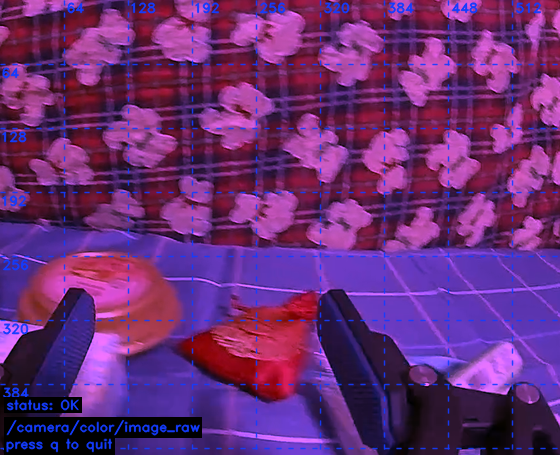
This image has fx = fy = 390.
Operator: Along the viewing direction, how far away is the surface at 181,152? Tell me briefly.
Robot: The surface at 181,152 sits 42.0 cm from the camera.
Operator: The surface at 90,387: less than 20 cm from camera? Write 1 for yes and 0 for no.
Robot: 1
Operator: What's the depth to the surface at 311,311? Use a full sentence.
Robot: Seen from the camera, the surface at 311,311 lies at a depth of 30.8 cm.
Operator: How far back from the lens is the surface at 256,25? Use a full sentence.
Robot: Along the camera's viewing axis, the surface at 256,25 is 37.6 cm out.
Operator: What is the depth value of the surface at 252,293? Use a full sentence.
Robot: The surface at 252,293 lies at roughly 36.7 cm from the camera.
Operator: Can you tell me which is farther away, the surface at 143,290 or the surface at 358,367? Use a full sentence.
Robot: Between the surface at 143,290 and the surface at 358,367, the greater distance from the camera belongs to the surface at 143,290.
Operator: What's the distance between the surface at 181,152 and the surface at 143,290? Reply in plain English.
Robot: Straight-line distance, the surface at 181,152 to the surface at 143,290: 21.2 cm.
